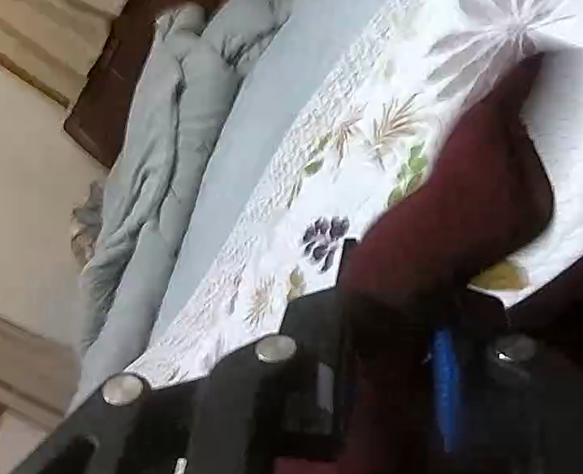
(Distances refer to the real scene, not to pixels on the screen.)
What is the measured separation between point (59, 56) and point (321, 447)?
2.586 metres

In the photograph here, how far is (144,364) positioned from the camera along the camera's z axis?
114.1 cm

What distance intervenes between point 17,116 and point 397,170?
104.59 inches

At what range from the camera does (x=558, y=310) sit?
208mm

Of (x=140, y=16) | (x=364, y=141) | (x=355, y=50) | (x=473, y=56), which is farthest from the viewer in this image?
(x=140, y=16)

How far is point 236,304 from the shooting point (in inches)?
26.37

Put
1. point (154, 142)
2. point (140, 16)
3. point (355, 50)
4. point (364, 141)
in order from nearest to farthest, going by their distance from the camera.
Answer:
point (364, 141), point (355, 50), point (154, 142), point (140, 16)

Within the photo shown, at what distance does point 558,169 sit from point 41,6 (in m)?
2.482

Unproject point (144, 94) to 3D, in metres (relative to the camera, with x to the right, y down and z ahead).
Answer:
(-0.514, -0.459, 1.618)

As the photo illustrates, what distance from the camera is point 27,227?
2.611 m

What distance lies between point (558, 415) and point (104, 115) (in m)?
2.634

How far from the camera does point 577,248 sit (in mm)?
215

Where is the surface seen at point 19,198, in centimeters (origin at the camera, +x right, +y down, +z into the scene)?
(-158.0, -14.2, 258.2)

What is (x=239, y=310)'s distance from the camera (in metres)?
0.641

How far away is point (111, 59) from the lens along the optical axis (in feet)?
7.239

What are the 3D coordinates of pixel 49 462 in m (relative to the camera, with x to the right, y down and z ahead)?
(-0.039, 0.036, 0.067)

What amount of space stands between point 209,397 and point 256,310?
0.498 m

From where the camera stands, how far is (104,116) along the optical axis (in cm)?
241.6

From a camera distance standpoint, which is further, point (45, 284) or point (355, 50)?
point (45, 284)

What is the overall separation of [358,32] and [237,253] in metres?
0.382

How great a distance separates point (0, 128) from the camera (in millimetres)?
2453

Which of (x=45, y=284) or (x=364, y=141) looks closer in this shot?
(x=364, y=141)
